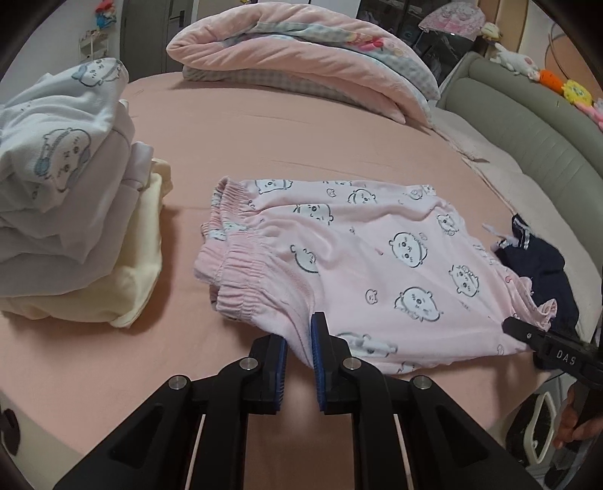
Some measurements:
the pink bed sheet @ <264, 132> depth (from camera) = 396 mm
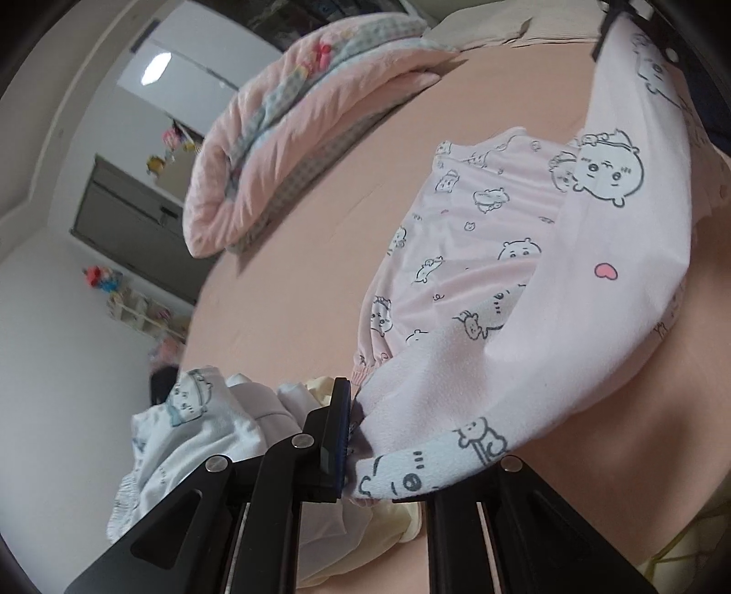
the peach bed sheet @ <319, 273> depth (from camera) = 445 mm
